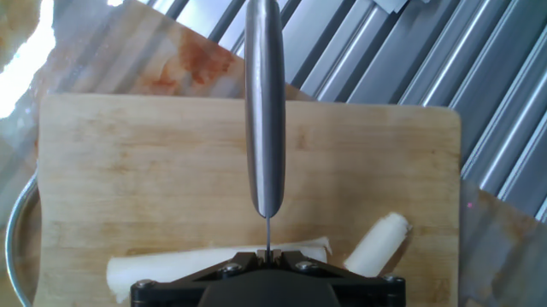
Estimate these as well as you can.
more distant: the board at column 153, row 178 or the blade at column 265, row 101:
The board.
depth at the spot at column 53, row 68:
12.5 inches.
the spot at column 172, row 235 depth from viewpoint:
11.8 inches.
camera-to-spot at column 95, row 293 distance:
11.7 inches.
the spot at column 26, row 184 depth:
12.3 inches.
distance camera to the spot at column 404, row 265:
12.2 inches.
